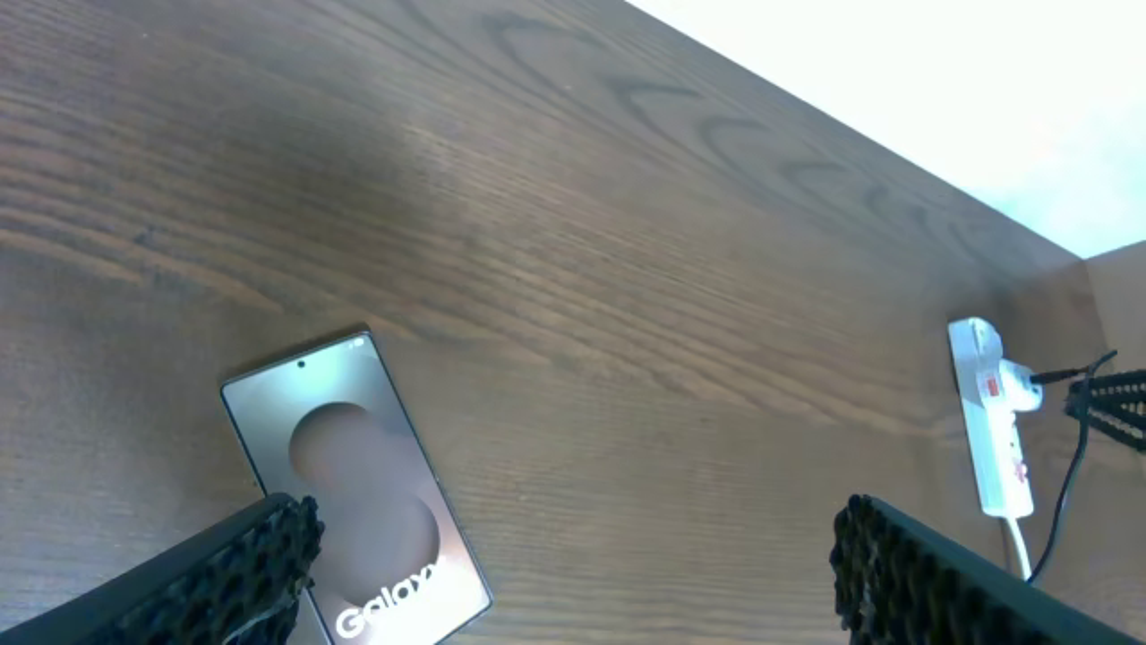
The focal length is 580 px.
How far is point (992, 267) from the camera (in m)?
0.75
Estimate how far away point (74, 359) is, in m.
0.26
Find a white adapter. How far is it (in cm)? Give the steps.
Pixel: (1000, 393)
Opposite edges: (987, 323), (1024, 515)
Span in pixels = sqrt((1024 - 987)**2 + (515 - 323)**2) = 196 px
Real span ~ 19.9 cm
Depth = focal length * real span / span in pixels = 580 * 19.9 / 196 = 58.9 cm
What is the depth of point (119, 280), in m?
0.27
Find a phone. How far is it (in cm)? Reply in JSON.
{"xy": [400, 592], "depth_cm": 28.6}
